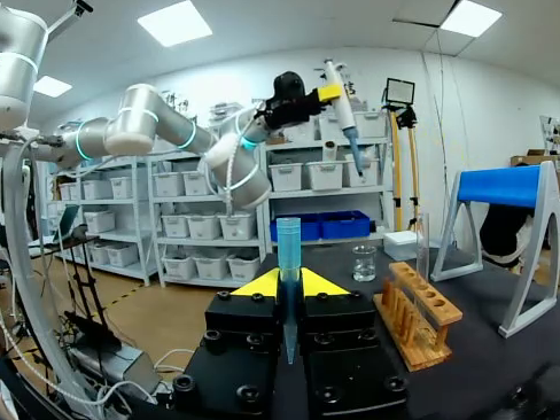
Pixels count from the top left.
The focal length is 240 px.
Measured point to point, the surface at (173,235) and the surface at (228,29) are 221 cm apart.
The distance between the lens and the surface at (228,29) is 193 cm.
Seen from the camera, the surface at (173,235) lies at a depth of 234 cm.
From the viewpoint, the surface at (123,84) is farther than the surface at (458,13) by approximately 141 cm.
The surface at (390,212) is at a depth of 239 cm.
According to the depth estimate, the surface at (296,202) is 260 cm from the camera.
